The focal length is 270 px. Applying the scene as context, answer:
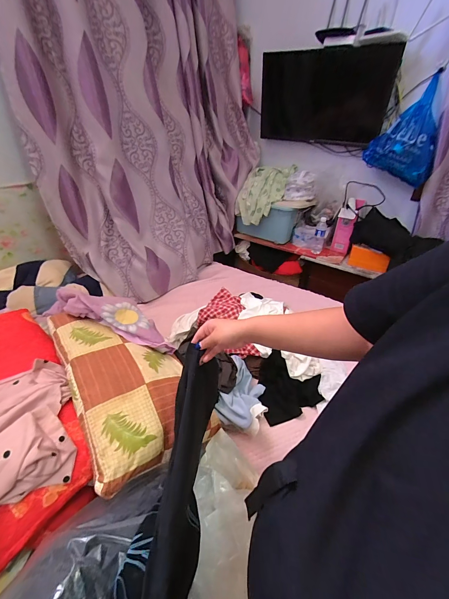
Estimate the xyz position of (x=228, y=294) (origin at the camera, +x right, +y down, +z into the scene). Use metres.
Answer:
(0.015, -0.021, 1.119)

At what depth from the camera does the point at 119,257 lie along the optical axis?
1310 millimetres

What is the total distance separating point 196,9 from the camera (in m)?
1.268

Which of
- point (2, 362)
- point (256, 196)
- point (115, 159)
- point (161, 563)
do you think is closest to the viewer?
point (161, 563)

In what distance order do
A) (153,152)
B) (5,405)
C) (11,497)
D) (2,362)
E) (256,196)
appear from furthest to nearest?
1. (256,196)
2. (153,152)
3. (2,362)
4. (5,405)
5. (11,497)

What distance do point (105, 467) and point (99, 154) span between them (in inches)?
45.37

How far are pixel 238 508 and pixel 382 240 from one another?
1.396m

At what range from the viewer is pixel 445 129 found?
1.187 metres

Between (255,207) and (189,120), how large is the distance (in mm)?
571

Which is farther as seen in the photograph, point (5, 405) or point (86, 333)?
point (86, 333)

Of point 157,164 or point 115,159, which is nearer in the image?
point 115,159

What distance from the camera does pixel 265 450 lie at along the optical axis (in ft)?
2.656

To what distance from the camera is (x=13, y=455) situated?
21.63 inches

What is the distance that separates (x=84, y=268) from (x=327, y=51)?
1.504m

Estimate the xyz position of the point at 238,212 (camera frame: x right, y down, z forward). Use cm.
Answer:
(8.8, -55.1, 168.4)

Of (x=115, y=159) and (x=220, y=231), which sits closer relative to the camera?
(x=115, y=159)

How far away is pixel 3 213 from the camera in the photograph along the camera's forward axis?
3.885 feet

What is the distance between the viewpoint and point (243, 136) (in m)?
1.685

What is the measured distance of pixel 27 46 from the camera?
36.14 inches

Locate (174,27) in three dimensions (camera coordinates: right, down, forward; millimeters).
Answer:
(-229, -1245, 1218)

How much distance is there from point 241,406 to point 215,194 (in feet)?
4.233

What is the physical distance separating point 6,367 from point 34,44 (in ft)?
3.631

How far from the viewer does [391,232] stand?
1.442 m
